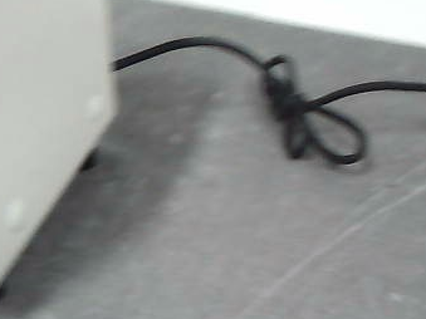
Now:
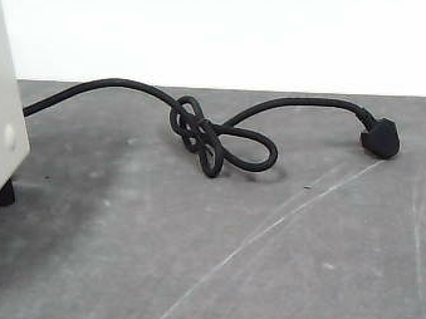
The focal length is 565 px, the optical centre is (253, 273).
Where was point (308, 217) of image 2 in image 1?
[384, 228]
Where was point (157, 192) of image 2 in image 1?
[234, 172]
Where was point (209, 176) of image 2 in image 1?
[291, 156]
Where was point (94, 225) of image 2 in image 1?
[166, 209]
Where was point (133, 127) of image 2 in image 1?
[220, 78]
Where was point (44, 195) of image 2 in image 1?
[122, 161]
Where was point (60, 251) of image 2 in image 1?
[131, 238]
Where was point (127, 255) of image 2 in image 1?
[194, 252]
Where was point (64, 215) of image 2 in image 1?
[139, 190]
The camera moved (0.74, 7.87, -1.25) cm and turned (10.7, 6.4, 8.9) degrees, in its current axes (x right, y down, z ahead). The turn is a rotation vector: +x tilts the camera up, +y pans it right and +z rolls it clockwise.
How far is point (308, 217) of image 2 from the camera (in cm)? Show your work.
Same point in image 1: (384, 228)
Lens distortion: small
Corrected for the turn = (384, 228) rotated by (-10.7, -6.4, -8.9) degrees = (319, 319)
Disparity in y = 319 - 217 = 102 px
Pixels from centre = 319 - 273 = 46 px
Depth = (focal length * move down - pixels from centre * move ahead) / disparity = (565 * 7.87 - 46 * (-1.25)) / 102 = (4446.55 - (-57.5)) / 102 = 4504.05 / 102 = 44.2 cm
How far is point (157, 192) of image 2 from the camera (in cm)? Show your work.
Same point in image 1: (234, 172)
Lens distortion: small
Corrected for the turn = (234, 172) rotated by (-10.7, -6.4, -8.9) degrees = (164, 287)
Disparity in y = 287 - 192 = 95 px
Pixels from centre = 287 - 273 = 14 px
Depth = (focal length * move down - pixels from centre * move ahead) / disparity = (565 * 7.87 - 14 * (-1.25)) / 95 = (4446.55 - (-17.5)) / 95 = 4464.05 / 95 = 47.0 cm
